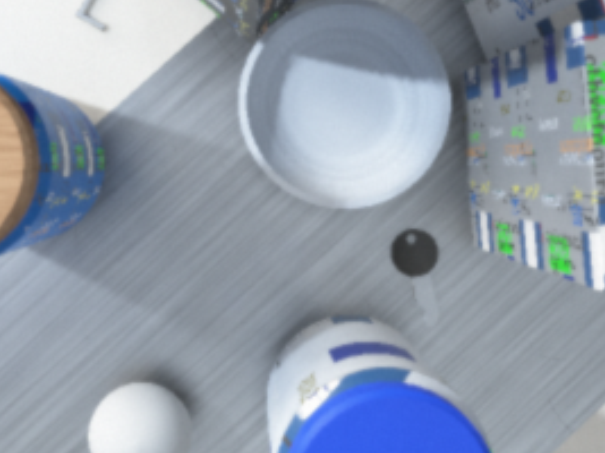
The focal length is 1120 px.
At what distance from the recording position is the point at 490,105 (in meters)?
0.409

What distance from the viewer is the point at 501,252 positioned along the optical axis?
41.4cm

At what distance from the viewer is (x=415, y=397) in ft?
1.059

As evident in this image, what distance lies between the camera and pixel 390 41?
1.475ft
